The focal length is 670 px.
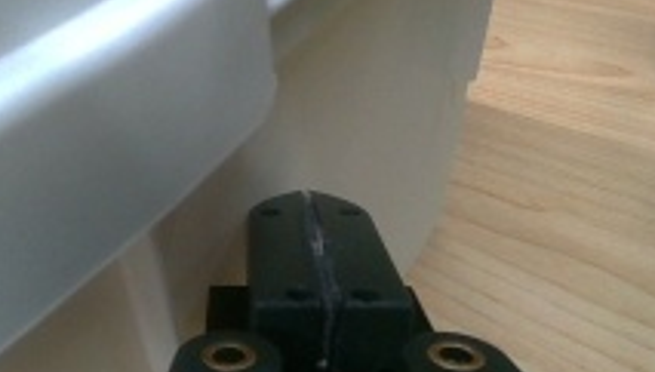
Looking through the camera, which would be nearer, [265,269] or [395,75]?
[265,269]

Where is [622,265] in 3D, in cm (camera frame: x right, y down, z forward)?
(8.6, 2.4, 21.1)

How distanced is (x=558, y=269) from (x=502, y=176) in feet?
0.140

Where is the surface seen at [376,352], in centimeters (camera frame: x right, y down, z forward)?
(0.5, 1.9, 7.7)

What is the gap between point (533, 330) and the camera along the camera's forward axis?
0.192 metres

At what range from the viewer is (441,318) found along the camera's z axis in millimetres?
195

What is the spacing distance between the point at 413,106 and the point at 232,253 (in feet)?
0.226

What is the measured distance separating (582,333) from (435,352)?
0.441ft

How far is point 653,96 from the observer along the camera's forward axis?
10.86 inches

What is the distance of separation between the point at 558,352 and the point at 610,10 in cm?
19.8

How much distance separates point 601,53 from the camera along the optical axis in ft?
0.981

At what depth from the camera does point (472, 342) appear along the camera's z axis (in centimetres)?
7.5

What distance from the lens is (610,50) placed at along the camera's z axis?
302 mm

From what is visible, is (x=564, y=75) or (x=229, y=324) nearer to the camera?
(x=229, y=324)

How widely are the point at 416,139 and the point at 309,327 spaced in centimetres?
9.7

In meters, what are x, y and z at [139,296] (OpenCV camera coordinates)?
(-0.023, 0.014, 0.079)

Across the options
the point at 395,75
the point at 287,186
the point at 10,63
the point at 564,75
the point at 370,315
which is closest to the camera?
the point at 10,63

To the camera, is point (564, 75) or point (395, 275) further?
point (564, 75)

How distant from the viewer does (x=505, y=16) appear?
32.5 centimetres

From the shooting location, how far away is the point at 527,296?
202mm

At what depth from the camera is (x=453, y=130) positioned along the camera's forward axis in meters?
0.191

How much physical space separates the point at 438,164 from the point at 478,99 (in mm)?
94

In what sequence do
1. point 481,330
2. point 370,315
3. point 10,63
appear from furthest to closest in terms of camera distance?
1. point 481,330
2. point 370,315
3. point 10,63
